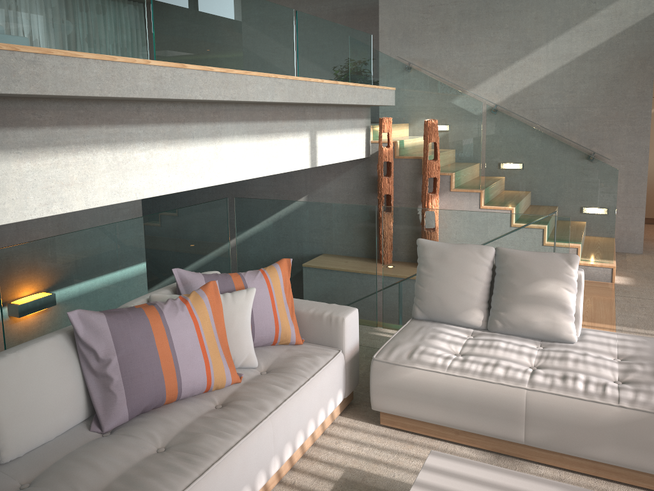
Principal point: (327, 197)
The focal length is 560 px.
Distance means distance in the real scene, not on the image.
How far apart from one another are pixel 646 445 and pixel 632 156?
16.2 feet

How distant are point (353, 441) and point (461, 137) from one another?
12.9ft

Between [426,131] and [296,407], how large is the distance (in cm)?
395

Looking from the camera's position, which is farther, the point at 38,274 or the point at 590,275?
the point at 590,275

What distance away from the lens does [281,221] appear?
475 cm

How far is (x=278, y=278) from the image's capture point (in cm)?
317

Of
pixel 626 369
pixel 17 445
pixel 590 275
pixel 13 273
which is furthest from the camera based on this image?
pixel 590 275

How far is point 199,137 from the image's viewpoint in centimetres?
377

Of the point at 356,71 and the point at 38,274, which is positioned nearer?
the point at 38,274

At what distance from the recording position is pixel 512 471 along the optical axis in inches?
88.6

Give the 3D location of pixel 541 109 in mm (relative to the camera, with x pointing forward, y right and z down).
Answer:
(6934, 2640, -1093)

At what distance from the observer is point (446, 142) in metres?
6.18

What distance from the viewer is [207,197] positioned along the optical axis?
25.1 feet

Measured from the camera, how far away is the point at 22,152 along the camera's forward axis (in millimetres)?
2634

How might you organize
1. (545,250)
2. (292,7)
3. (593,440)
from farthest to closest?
(292,7) → (545,250) → (593,440)

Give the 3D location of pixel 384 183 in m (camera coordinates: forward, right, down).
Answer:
(6.25, 0.64, -0.16)

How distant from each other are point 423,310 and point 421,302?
52 mm

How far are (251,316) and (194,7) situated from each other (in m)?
1.95

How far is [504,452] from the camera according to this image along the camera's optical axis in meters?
2.76

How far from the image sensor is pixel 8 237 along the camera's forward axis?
14.3 ft

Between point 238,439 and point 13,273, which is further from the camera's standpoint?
point 13,273

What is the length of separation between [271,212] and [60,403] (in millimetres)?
2648

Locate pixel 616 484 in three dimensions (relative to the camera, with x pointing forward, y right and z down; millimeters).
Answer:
(2544, 1306, 1289)
